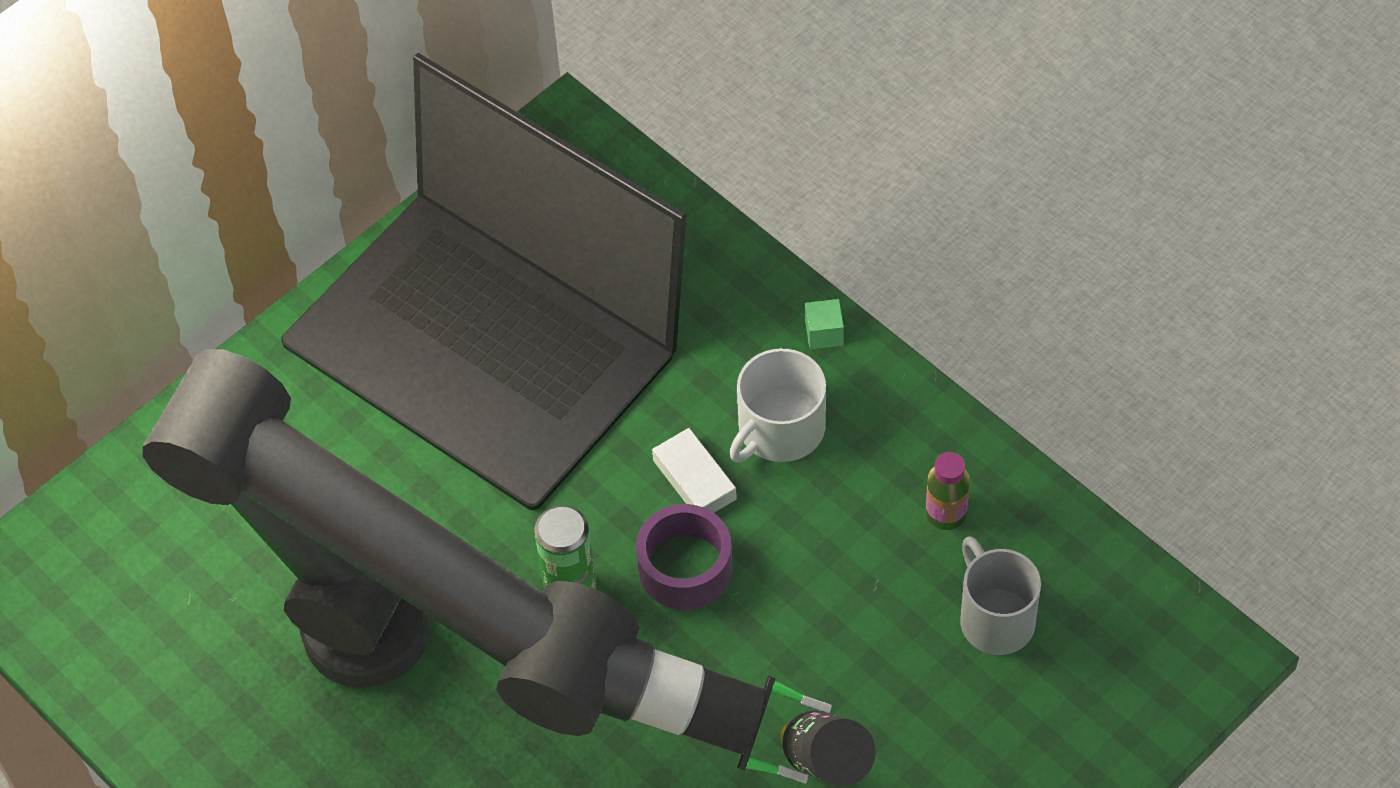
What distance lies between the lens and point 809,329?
10.144ft

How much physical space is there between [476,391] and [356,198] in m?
0.286

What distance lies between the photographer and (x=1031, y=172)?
4248 millimetres

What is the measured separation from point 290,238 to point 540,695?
734 millimetres

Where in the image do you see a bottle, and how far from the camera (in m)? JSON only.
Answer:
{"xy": [947, 492], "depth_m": 2.941}

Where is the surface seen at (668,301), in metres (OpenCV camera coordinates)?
(-0.033, -0.096, 3.051)

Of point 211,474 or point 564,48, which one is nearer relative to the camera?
point 211,474

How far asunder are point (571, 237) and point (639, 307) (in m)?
0.103

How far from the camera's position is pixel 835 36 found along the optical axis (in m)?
4.392

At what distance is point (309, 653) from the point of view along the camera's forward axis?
2.916 meters

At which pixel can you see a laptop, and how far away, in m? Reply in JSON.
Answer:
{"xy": [504, 295], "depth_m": 3.156}

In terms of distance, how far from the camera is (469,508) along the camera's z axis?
3.033 meters

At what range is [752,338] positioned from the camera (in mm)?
3131

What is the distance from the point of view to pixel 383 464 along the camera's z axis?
3.065 meters

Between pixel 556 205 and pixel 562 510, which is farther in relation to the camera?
pixel 556 205

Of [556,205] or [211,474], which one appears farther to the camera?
[556,205]

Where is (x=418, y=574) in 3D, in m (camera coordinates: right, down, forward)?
(-0.257, 0.165, 2.672)

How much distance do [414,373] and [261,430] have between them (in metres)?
0.451

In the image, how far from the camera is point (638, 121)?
4321 millimetres
